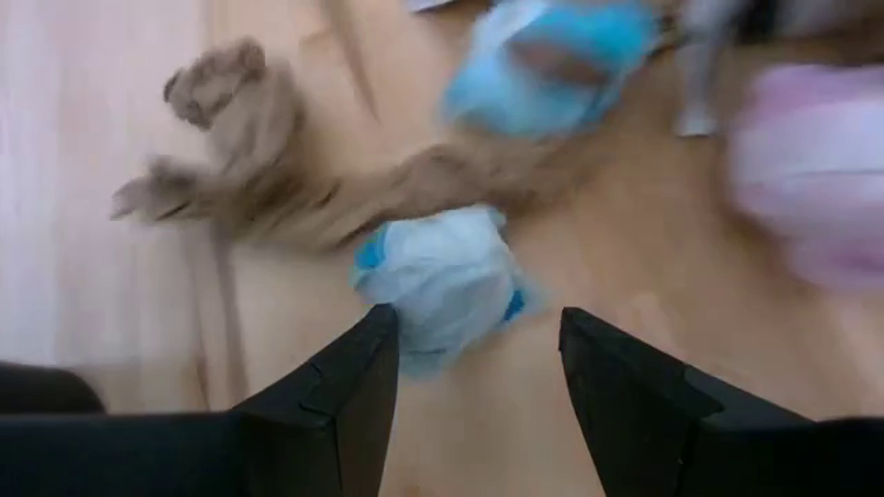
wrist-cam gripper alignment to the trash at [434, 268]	1.3 centimeters left, 1.1 centimeters up
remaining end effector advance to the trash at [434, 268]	1.4 centimeters
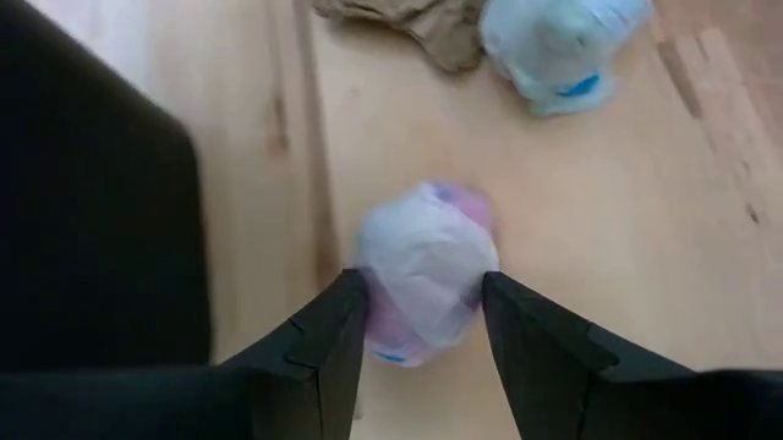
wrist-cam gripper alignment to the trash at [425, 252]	0.2 centimeters left, 1.2 centimeters up
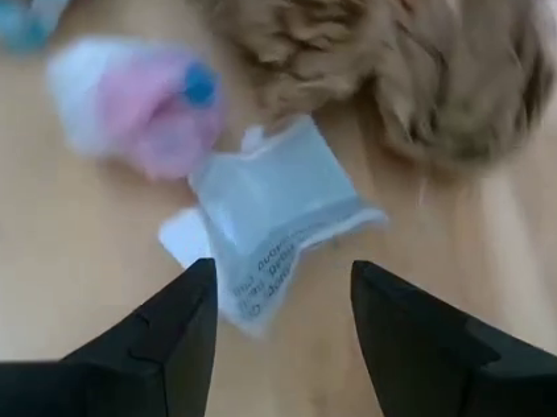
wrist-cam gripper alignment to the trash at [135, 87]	4.1 centimeters left, 4.7 centimeters up
